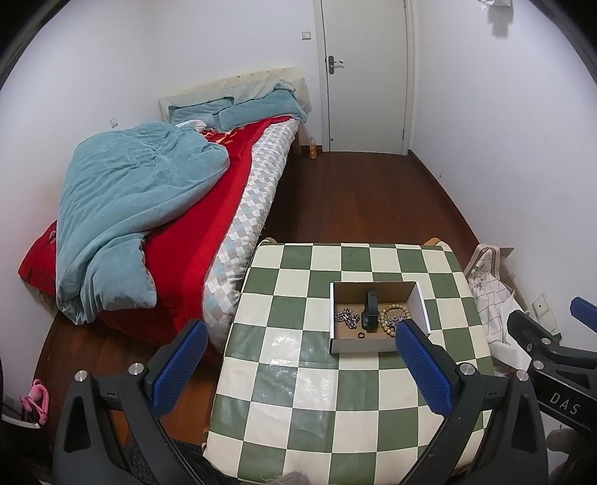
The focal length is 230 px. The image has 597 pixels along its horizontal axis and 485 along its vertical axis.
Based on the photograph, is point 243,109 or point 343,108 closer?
point 243,109

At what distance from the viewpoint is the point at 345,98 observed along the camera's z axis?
70.74 inches

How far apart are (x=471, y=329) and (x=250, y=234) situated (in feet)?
2.141

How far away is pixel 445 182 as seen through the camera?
145.2 centimetres

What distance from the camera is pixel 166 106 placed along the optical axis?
179.8 cm

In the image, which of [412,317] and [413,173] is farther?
[413,173]

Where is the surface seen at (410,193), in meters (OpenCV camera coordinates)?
(0.858, -0.468, 1.599)

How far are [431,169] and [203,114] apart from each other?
2.161 metres

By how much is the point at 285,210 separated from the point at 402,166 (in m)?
1.289

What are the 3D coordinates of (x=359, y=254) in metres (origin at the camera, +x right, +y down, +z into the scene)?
(0.150, 0.005, 0.572)

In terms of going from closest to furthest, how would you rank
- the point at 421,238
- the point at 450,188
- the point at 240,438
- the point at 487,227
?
the point at 240,438, the point at 487,227, the point at 421,238, the point at 450,188

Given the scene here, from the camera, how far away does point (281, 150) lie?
1197mm

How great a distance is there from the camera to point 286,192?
1.675 metres

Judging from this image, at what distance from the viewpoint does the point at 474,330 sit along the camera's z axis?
0.383 metres

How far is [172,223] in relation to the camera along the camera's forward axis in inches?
25.06

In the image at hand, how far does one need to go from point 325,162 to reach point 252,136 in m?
0.955

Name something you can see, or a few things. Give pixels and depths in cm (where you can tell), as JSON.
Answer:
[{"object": "wooden bead bracelet", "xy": [390, 319]}, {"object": "green-and-cream checked table", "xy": [299, 391], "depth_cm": 35.1}, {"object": "bed", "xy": [168, 208], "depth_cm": 61.3}, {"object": "small white cardboard box", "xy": [339, 345], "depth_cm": 37.1}, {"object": "small dark ring", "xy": [360, 335]}, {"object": "black watch", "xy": [369, 311], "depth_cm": 40.6}]

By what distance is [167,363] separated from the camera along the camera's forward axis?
0.072 m
